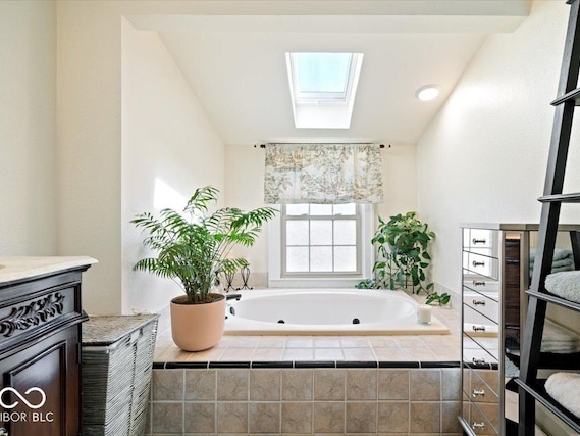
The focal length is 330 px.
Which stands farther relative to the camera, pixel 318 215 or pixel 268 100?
pixel 318 215

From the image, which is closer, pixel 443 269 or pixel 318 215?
pixel 443 269

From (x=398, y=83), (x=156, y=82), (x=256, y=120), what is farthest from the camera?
(x=256, y=120)

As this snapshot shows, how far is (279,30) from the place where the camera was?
178cm

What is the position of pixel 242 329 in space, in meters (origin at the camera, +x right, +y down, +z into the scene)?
(-0.30, 0.70, 2.11)

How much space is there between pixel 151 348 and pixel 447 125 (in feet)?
8.40

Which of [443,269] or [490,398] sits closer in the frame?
[490,398]

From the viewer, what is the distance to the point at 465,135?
2.31 m

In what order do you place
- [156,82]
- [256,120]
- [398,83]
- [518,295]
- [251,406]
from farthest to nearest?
1. [256,120]
2. [398,83]
3. [156,82]
4. [251,406]
5. [518,295]

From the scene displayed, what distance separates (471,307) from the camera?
1.50 meters

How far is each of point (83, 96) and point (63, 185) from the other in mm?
458

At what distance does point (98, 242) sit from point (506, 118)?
2283 mm

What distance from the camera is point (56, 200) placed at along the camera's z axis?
5.57ft

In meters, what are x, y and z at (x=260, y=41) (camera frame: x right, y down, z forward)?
(-0.19, -1.14, 2.16)

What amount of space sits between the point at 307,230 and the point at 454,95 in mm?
1814

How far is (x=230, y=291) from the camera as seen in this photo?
3271mm

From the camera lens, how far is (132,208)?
180 cm

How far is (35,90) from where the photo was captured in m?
1.57

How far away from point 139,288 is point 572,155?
7.12 ft

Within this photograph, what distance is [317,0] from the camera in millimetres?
1647

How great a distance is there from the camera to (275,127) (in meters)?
3.06

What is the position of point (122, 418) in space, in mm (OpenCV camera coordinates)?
(-684, 819, 1384)

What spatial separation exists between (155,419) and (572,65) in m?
2.17
